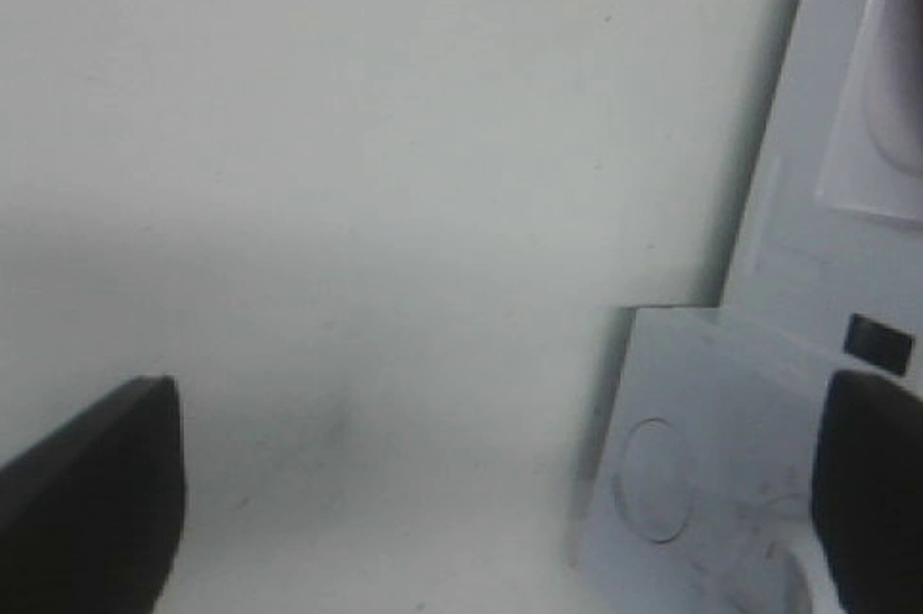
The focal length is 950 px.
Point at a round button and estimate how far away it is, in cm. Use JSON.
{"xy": [652, 486], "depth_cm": 29.7}
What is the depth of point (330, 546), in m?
0.298
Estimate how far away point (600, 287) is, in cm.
32.6
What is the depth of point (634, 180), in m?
0.324
